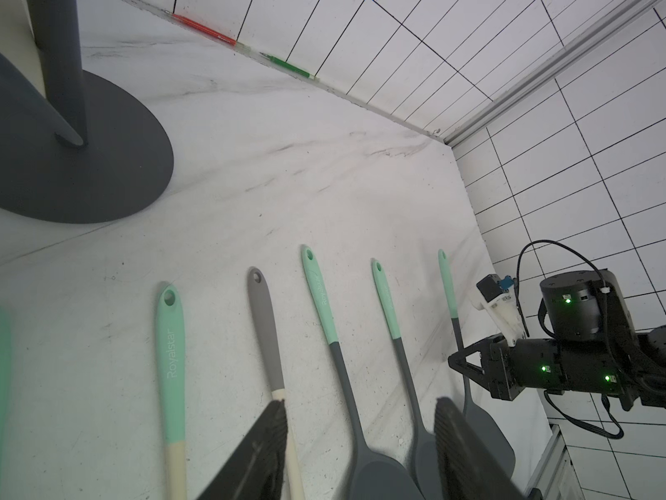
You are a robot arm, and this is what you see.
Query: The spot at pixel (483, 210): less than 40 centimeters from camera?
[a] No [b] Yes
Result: a
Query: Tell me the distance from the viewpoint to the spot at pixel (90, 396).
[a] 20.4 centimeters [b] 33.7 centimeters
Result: a
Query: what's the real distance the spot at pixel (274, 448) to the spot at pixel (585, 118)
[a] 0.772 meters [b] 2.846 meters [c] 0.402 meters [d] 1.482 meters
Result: a
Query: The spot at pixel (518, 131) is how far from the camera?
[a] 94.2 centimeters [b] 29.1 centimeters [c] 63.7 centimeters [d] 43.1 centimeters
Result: c
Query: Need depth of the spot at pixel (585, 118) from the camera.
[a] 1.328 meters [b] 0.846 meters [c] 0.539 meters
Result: c
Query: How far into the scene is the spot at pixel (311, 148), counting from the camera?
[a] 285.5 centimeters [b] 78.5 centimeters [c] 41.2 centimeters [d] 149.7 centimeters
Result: c
